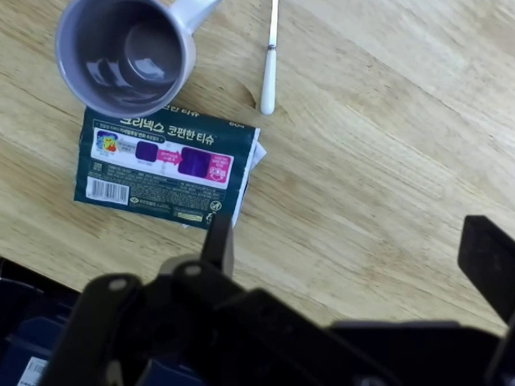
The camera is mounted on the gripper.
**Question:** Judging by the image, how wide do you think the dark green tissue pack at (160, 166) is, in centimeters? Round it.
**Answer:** I'd put it at 11 cm.

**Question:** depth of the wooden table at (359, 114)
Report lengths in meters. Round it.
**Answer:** Depth: 0.42 m.

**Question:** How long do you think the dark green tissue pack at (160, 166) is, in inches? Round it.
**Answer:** Roughly 6 in.

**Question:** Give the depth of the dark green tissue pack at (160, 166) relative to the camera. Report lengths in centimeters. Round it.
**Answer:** 40 cm, roughly.

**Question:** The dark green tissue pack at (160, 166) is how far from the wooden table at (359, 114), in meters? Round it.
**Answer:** I get 0.20 m.

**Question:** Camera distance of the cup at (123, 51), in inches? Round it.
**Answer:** It's roughly 15 in from the lens.

